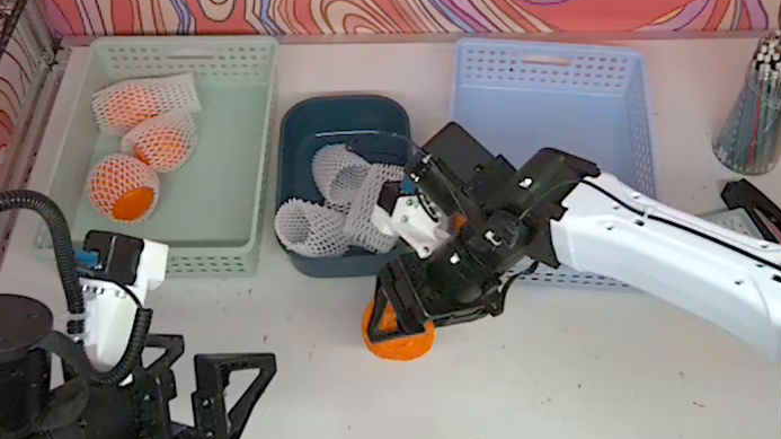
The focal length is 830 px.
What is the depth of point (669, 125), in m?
1.141
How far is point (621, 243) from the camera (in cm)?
56.5
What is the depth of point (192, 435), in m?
0.520
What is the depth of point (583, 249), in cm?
58.8
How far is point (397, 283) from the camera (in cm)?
74.5
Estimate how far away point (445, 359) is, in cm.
91.5
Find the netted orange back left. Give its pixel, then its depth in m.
(120, 105), 1.066 m
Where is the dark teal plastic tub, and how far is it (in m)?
(374, 125), 1.075 m
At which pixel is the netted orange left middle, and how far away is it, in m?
(125, 191), 0.975 m
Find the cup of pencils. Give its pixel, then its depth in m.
(751, 138), 1.022 m
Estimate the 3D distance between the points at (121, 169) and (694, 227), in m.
0.685
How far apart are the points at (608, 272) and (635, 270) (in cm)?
2.6
